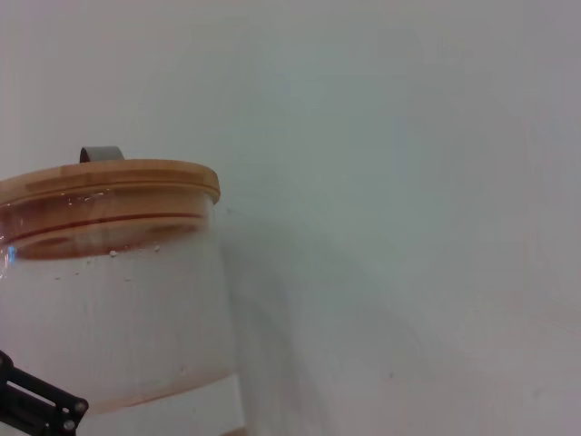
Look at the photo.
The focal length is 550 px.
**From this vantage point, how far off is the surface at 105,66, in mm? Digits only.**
529

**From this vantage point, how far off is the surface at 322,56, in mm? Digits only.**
458

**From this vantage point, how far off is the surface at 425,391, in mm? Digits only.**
397

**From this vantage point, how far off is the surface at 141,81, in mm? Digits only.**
513

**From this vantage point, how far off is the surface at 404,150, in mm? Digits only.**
423

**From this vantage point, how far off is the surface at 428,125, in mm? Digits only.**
421

